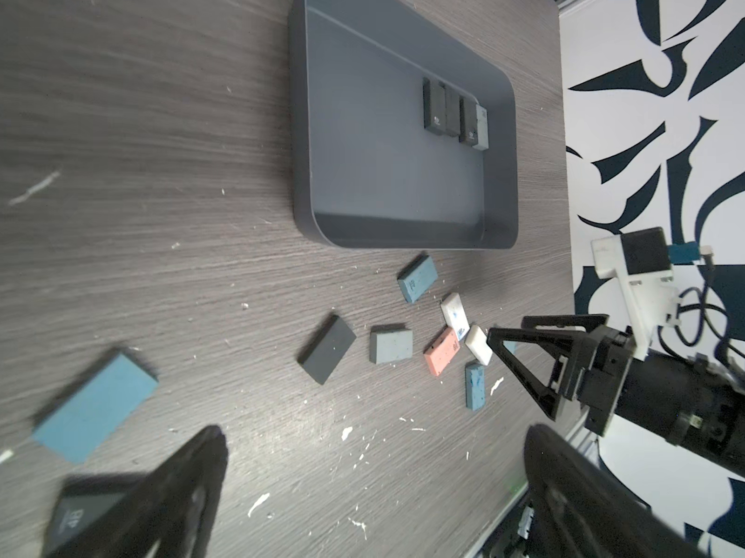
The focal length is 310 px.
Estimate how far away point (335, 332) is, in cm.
24.6
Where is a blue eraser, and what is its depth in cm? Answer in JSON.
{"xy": [86, 419], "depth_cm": 15.4}
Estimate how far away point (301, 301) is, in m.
0.237
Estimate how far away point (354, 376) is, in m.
0.266
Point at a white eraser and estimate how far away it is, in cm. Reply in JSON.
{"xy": [452, 310], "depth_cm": 34.0}
